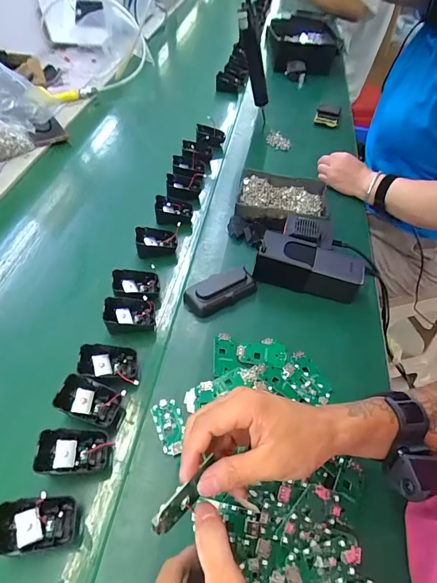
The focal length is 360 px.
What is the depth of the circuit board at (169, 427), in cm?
41.3
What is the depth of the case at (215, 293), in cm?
53.4
